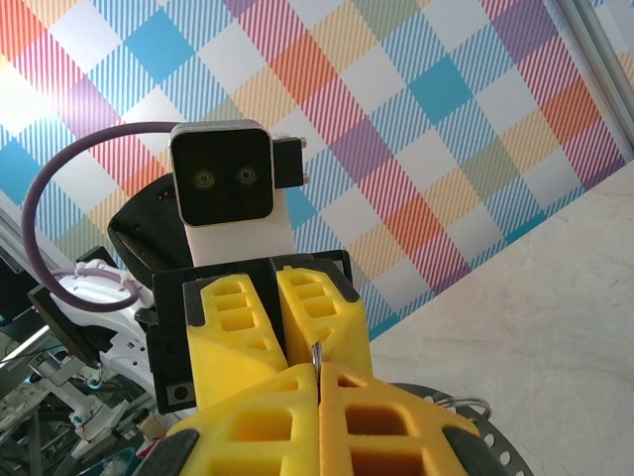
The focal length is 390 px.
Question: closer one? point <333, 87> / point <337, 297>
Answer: point <337, 297>

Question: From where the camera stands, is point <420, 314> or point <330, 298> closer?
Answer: point <330, 298>

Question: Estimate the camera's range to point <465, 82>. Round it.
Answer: 69 centimeters

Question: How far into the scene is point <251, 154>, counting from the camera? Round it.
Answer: 17 centimeters

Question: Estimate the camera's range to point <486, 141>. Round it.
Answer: 71 centimeters

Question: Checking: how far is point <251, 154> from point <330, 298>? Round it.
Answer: 8 centimeters

